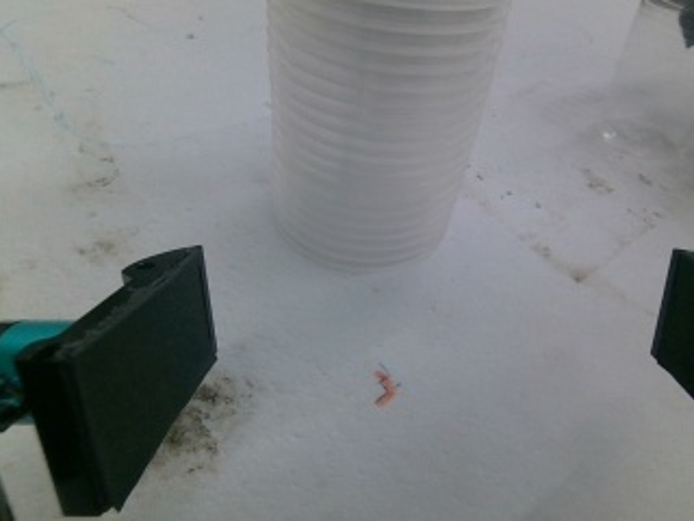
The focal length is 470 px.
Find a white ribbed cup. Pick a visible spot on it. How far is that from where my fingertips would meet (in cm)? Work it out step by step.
Where the fingertips would meet: pixel (430, 291), depth ~ 11.4 cm
White ribbed cup: pixel (382, 64), depth ~ 12.3 cm
Ahead = object depth - fingertip depth = 12.3 - 11.4 = 0.9 cm
Right of the fingertips ~ -1.2 cm
Down from the fingertips ~ -5.9 cm
Straight-line distance = sqrt(ahead**2 + right**2 + down**2) = sqrt(0.9**2 + (-1.2)**2 + (-5.9)**2) = 6.1 cm
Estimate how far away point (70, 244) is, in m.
0.16
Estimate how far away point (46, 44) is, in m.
0.26
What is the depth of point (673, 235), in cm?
21.3
